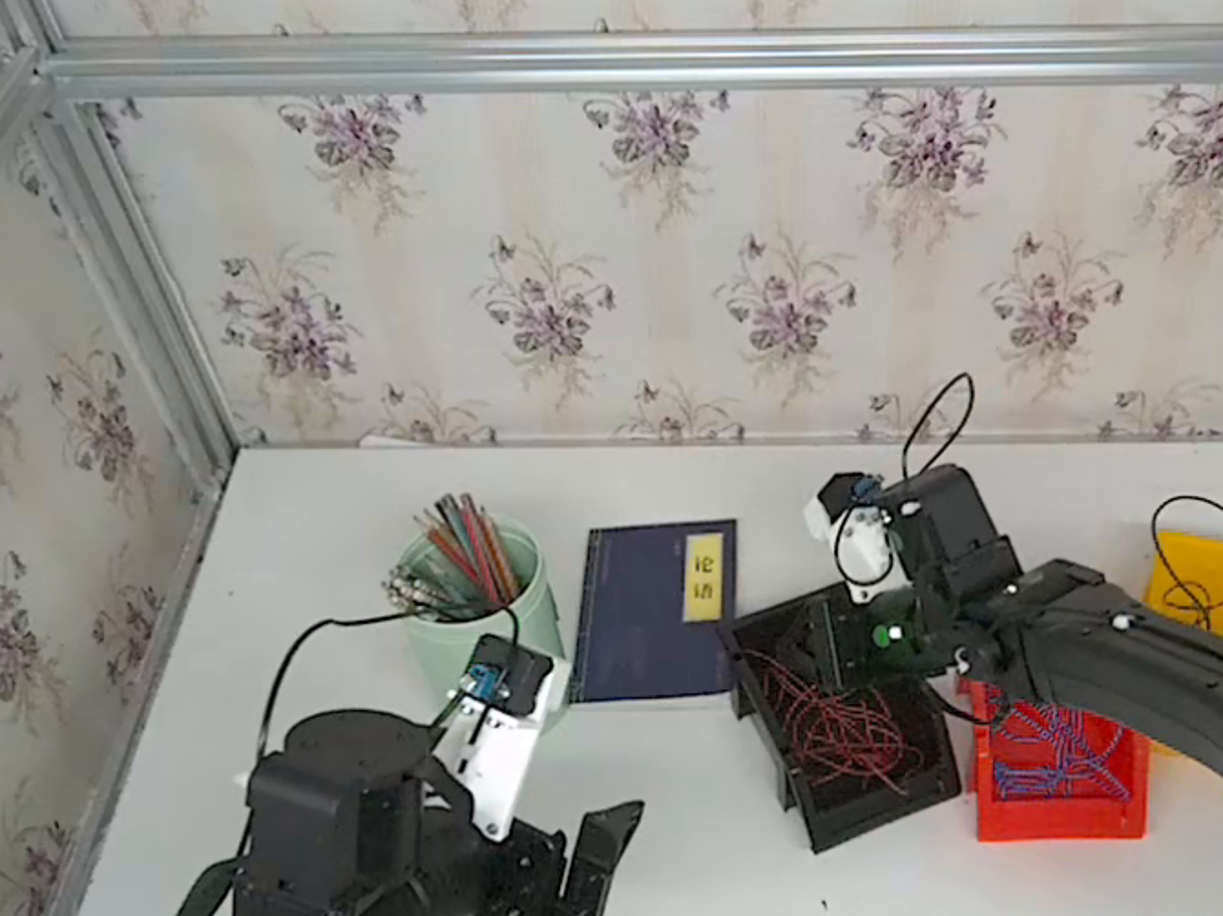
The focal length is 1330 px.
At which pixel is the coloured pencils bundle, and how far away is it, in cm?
(460, 562), 97.7 cm
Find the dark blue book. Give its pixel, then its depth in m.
(659, 606), 1.095 m
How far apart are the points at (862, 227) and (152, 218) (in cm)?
58.2
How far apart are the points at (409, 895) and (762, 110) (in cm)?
68.3
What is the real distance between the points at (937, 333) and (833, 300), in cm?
9.9
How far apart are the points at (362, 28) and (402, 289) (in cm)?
23.1
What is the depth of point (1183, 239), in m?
1.127
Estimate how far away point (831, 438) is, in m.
1.261
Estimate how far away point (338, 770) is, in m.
0.524
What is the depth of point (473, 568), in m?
0.970
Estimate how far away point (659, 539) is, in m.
1.150
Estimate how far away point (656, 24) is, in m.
0.985
